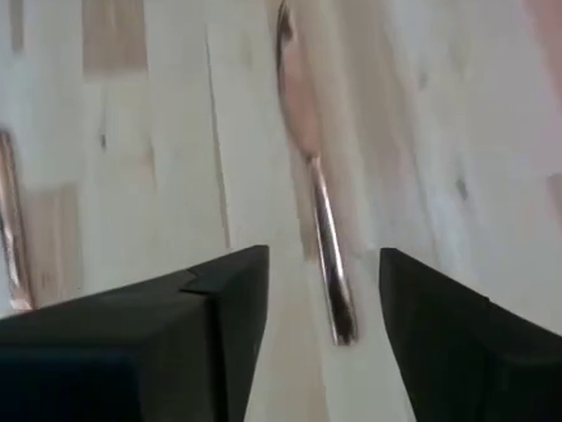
(1) Report the distance the handle near (337,283) lies ahead of the fingertips along the gripper's heading. Give it in cm. Round it.
Solution: about 11 centimetres
(2) Shift the hand to face the handle near (337,283): how much over and up or down, in cm? Round it.
Solution: right 2 centimetres; down 8 centimetres
